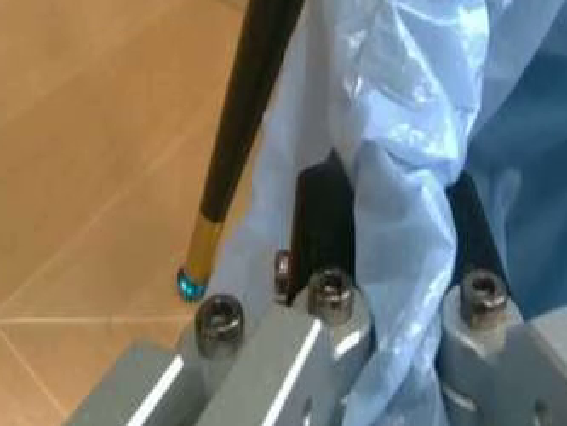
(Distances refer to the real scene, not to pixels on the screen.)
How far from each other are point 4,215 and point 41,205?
0.115 feet

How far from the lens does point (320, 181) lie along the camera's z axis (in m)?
0.115

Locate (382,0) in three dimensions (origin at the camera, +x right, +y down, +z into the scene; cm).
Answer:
(2.0, -3.1, 10.5)

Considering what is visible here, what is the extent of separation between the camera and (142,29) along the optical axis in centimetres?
73.8

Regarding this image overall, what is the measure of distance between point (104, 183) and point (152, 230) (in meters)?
0.069

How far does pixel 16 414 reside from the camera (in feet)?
1.719

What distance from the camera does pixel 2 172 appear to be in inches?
24.11

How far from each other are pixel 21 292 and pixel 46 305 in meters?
0.026

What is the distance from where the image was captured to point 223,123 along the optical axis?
462mm

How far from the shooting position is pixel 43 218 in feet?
1.974

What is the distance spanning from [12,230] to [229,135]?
269 mm

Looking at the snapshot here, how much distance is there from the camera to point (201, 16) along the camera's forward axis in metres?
0.773

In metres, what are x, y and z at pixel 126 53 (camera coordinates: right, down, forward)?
(-0.198, -0.154, 0.716)

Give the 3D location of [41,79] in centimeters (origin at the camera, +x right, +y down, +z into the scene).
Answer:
(-28.4, -12.0, 67.1)

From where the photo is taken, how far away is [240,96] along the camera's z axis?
1.435ft

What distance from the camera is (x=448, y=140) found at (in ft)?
0.333

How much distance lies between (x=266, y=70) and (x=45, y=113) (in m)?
0.350
